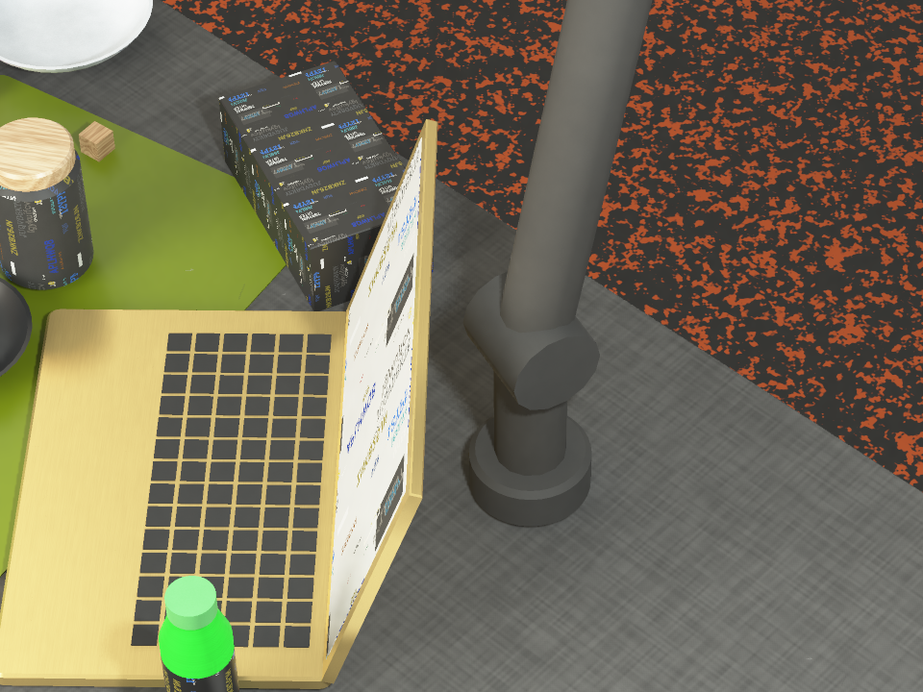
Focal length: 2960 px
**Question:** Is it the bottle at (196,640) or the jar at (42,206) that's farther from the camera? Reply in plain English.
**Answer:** Given the bottle at (196,640) and the jar at (42,206), the farther one from the lens is the jar.

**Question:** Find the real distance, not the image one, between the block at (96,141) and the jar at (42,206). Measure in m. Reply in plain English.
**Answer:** Going straight from the block at (96,141) to the jar at (42,206) covers 0.15m.

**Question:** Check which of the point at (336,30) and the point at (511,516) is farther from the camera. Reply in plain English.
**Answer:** Between the point at (336,30) and the point at (511,516), the greater distance from the camera belongs to the point at (336,30).

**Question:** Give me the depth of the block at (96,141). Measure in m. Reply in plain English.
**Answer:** The z-distance from the camera to the block at (96,141) is 2.14m.

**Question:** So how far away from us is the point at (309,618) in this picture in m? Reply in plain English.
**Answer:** The point at (309,618) sits 1.85m from the camera.

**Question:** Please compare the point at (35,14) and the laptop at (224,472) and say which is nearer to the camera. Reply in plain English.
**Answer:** Out of the point at (35,14) and the laptop at (224,472), closest to the camera is the laptop at (224,472).

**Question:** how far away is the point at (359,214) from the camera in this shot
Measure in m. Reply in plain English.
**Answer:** The distance between the camera and the point at (359,214) comes out to 2.02m.

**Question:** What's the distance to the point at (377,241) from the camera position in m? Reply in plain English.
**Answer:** The picture puts the point at (377,241) at a depth of 1.97m.

